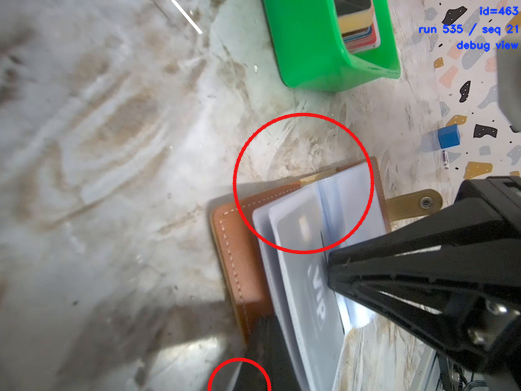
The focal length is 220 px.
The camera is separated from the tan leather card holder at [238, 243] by 3.7 inches.
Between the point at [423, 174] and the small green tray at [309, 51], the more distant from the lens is the point at [423, 174].
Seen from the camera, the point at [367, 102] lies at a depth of 8.5 inches.
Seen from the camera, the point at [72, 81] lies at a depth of 2.7 inches.
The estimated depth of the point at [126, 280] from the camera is 2.7 inches.
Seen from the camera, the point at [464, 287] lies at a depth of 3.3 inches.
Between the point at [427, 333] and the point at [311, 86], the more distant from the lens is the point at [311, 86].
